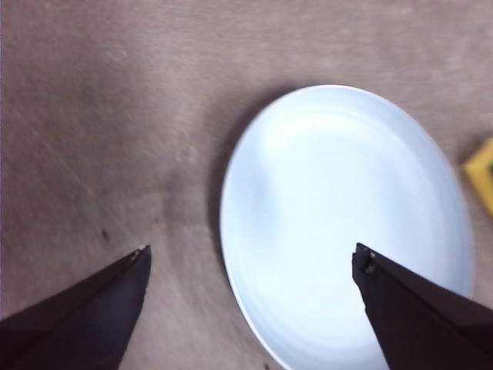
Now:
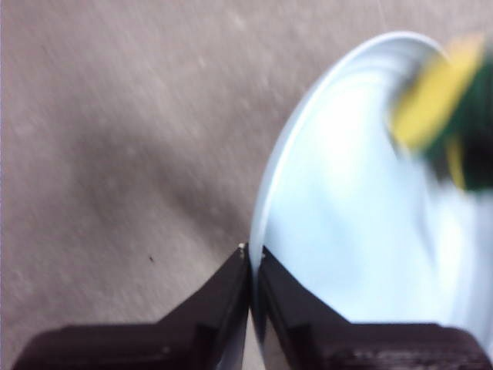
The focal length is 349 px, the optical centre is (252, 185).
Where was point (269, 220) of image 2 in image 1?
moved
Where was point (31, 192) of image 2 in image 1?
[226, 54]
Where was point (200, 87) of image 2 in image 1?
[405, 38]
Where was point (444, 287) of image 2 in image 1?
out of view
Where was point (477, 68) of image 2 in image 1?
out of view
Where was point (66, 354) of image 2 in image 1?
on the gripper
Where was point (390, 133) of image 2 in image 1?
out of view
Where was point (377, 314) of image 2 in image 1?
out of view
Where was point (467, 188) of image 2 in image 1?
out of view
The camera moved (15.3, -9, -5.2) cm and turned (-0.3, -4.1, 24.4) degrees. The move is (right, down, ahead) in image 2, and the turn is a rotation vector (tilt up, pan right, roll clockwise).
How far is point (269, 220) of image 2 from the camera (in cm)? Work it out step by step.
Match in image 1: it moved, so can't triangulate
Depth ≈ 14.1 cm
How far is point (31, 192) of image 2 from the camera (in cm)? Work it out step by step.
Match in image 1: (226, 54)
Lens distortion: small
Corrected for the turn = (226, 54) rotated by (0.3, 4.1, -24.4) degrees = (198, 70)
Parallax in x = 198 - 31 = 167 px
Pixels from centre = 198 - 252 = -54 px
Depth = (focal length · move right - pixels from centre · move ahead) / parallax = (349 · 15.3 - (-54) · (-5.2)) / 167 = (5339.7 - 280.8) / 167 = 5058.9 / 167 = 30.3 cm
